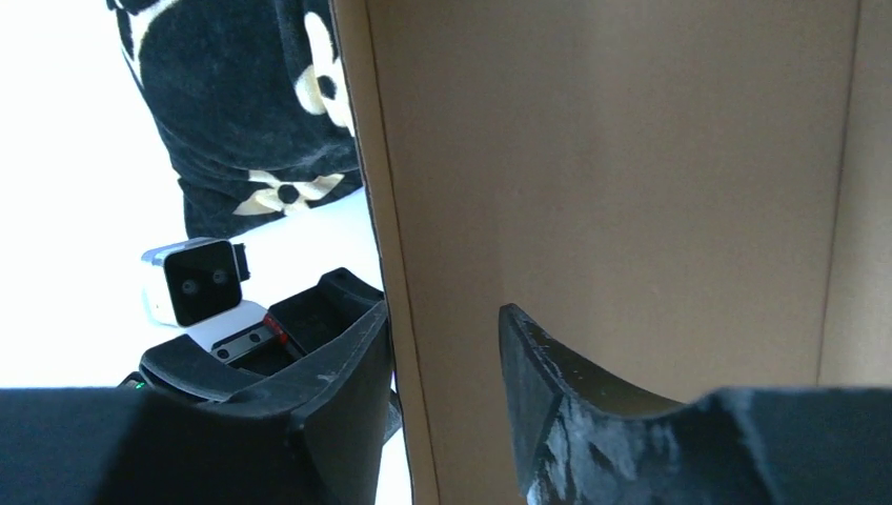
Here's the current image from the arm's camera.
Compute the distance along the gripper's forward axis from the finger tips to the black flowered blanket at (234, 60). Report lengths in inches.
13.4 inches.
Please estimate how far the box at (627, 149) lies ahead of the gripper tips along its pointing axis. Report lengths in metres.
0.060 metres.
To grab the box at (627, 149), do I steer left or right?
Right.
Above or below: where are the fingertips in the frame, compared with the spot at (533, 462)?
Above.
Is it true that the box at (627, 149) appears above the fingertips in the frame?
Yes.
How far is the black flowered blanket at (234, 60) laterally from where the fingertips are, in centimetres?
Left by 20.7 centimetres.
